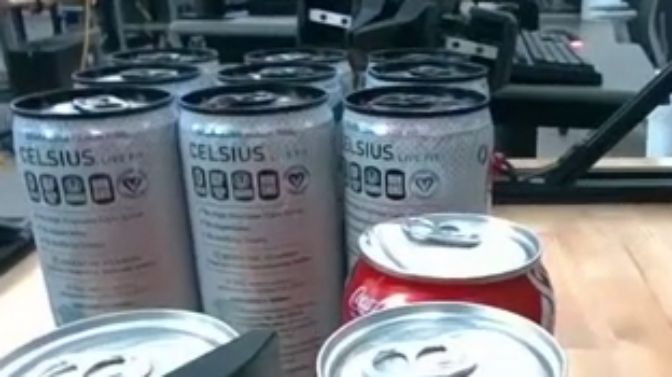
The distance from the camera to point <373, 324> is 16.0 cm.
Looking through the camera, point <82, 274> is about 28.2 cm away.
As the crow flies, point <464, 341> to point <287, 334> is 13.5 cm.
